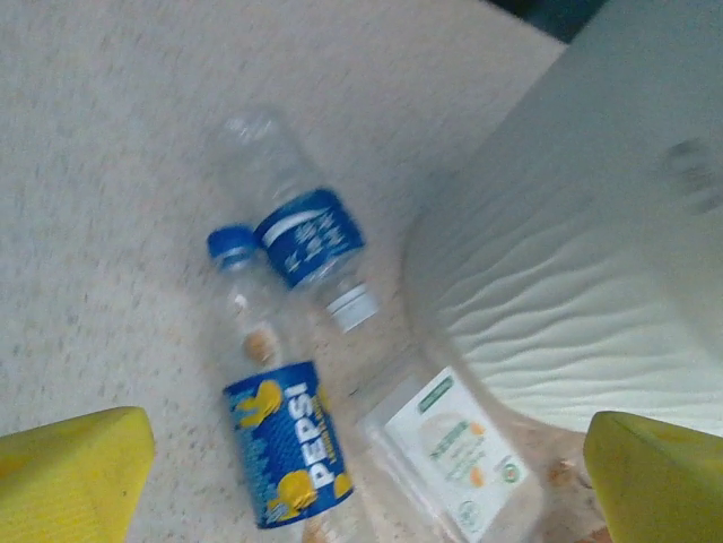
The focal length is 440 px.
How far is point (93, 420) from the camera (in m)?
0.082
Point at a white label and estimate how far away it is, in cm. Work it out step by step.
Pixel: (443, 430)
Endpoints: (415, 395), (500, 508)
Apparent size = √((500 − 415)² + (508 − 395)²) = 141 px
Actual size ≈ 8.6 cm
Depth = focal length × actual size ÷ apparent size = 440 × 8.6 ÷ 141 = 26.8 cm
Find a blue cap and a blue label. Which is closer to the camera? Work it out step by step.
Blue cap: pixel (232, 243), depth ≈ 27.2 cm
Blue label: pixel (297, 477), depth ≈ 22.6 cm
Depths: 22.6 < 27.2
Answer: blue label
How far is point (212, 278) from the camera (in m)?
0.303
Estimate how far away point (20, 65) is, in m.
0.306
